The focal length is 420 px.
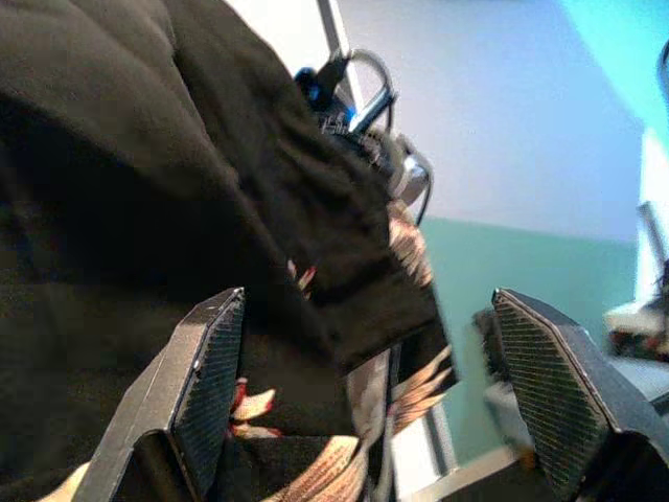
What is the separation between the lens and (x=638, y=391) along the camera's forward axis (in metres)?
0.074

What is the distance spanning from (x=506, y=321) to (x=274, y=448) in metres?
0.066

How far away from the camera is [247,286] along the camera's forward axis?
0.384 feet

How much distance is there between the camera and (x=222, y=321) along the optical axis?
9.2cm

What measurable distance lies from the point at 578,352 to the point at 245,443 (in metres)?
0.078

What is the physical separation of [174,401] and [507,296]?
81 mm

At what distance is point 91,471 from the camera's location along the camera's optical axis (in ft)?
0.206

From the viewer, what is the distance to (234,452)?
0.329 ft

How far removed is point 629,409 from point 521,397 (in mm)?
31

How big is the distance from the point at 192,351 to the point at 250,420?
37 mm

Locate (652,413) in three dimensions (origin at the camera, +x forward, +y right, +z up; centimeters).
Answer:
(7.0, 5.2, -2.8)

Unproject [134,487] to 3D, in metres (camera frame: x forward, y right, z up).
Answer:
(0.064, -0.031, -0.038)

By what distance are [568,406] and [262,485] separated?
0.071m

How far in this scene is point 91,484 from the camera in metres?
0.066

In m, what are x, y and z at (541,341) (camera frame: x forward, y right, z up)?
(0.088, 0.043, -0.021)

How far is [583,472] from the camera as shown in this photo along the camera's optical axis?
7.2cm

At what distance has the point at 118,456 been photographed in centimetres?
6.5

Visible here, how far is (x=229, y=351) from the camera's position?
0.092m
